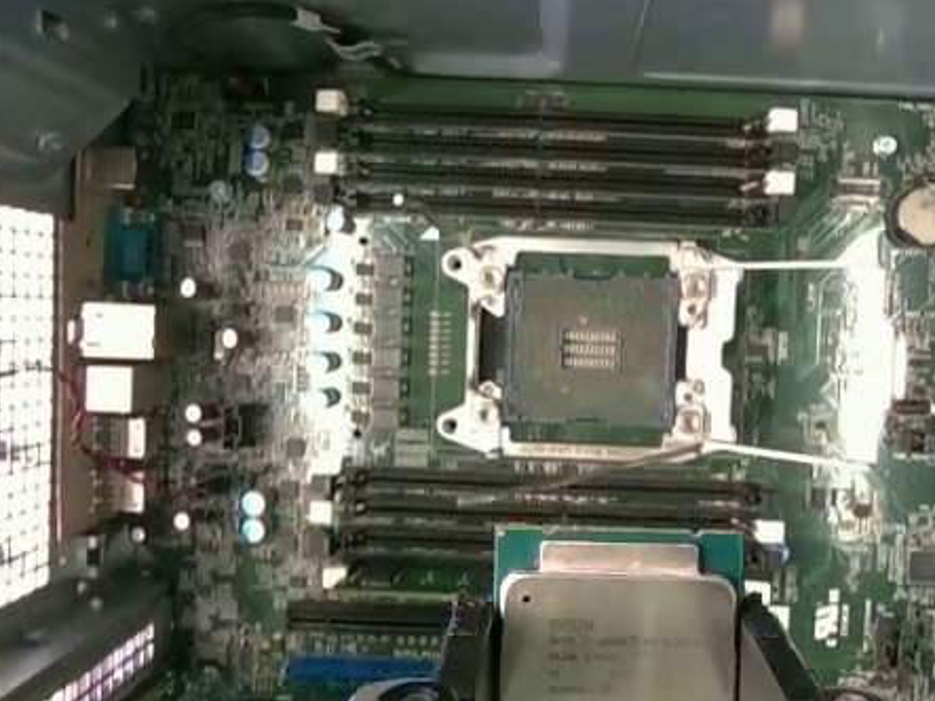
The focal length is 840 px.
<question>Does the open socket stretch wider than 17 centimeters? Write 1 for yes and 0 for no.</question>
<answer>0</answer>
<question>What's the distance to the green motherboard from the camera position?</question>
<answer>That's 29.1 centimeters.</answer>
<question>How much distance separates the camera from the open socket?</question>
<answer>28.8 centimeters, roughly.</answer>
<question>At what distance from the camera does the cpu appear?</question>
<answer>The cpu sits about 15.0 centimeters away.</answer>
